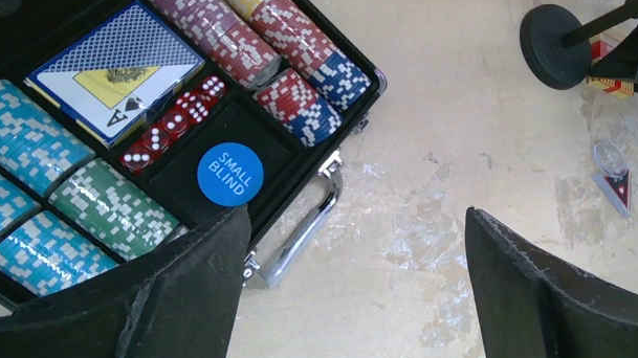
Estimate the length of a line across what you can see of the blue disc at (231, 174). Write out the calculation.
Actual span ≈ 4.9 cm
Edge pixels: (197, 174), (263, 174)
Apparent span = 263 − 197 = 66 px
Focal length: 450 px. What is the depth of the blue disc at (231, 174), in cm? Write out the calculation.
Depth = focal length × actual span ÷ apparent span = 450 × 4.9 ÷ 66 = 33.4 cm
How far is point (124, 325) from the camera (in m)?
0.073
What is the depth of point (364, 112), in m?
0.385
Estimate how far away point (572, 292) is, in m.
0.079
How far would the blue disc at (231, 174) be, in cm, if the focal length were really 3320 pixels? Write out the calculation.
Depth = focal length × actual span ÷ apparent span = 3320 × 4.9 ÷ 66 = 246.5 cm
